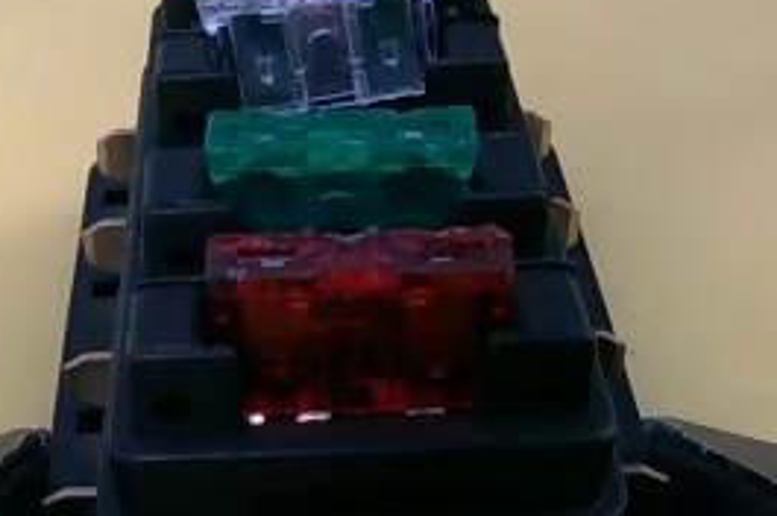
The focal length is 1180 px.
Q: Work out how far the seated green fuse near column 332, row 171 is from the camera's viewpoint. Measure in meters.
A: 0.09 m
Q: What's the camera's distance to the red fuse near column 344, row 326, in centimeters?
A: 8 cm
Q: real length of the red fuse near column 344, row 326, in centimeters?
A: 2 cm
